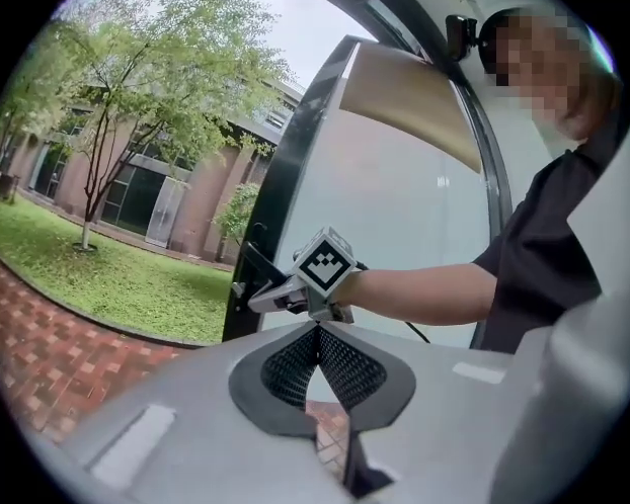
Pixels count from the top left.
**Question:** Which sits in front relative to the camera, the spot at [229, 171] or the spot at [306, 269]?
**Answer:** the spot at [306, 269]

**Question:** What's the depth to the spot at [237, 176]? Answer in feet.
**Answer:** roughly 17.3 feet

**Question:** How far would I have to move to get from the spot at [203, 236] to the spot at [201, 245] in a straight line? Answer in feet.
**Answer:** roughly 1.2 feet

